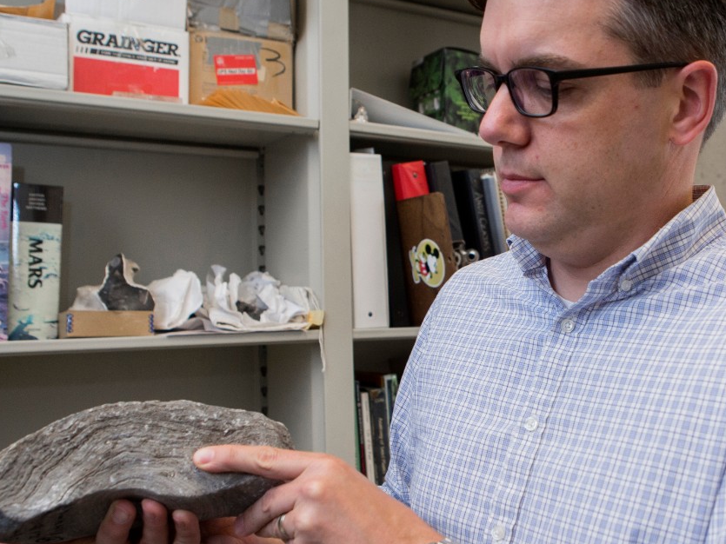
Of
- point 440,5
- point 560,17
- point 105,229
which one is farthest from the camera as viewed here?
point 440,5

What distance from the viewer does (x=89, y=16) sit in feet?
4.94

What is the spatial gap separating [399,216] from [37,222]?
0.76 m

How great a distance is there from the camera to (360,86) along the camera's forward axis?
6.80 ft

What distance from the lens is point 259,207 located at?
1914mm

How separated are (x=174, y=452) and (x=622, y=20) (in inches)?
28.1

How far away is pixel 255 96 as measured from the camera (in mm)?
1625

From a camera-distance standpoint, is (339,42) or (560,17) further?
(339,42)

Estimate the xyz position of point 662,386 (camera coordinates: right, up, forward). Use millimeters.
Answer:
(335, -128, 827)

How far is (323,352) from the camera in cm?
160

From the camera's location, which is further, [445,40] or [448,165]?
[445,40]

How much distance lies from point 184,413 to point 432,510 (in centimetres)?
35

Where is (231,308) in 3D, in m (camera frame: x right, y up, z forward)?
(-0.27, -0.07, 1.58)

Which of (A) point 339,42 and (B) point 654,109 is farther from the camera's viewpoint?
(A) point 339,42

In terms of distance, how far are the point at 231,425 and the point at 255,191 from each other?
111 centimetres

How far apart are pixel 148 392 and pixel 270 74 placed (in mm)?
772

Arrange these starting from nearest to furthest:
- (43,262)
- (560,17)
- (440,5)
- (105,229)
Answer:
(560,17), (43,262), (105,229), (440,5)

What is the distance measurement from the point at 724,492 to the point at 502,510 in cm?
27

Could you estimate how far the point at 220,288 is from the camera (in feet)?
5.24

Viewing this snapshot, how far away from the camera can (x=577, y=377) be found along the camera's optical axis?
2.98 ft

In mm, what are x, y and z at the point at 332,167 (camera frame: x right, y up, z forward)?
(-63, 223, 1642)

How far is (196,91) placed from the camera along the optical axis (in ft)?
5.30

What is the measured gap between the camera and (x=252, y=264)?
1.93m
